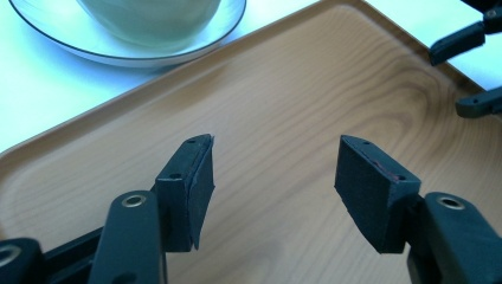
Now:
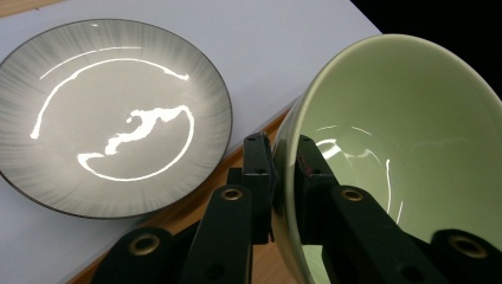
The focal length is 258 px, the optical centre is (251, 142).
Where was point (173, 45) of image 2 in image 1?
out of view
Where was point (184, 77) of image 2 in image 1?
out of view
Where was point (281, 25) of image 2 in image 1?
out of view
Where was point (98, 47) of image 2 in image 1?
out of view
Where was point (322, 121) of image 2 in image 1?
out of view
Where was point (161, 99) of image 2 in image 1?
out of view
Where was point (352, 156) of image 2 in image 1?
out of view
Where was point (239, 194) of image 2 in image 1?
on the gripper
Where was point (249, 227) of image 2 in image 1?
on the gripper
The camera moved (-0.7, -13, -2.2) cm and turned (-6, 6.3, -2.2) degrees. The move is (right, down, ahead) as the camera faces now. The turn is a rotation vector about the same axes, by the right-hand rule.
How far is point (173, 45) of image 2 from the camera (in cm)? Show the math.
In image 1: out of view, so can't triangulate
Depth: about 25.3 cm
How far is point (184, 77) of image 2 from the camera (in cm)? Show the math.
In image 1: out of view, so can't triangulate
Depth: about 25.6 cm
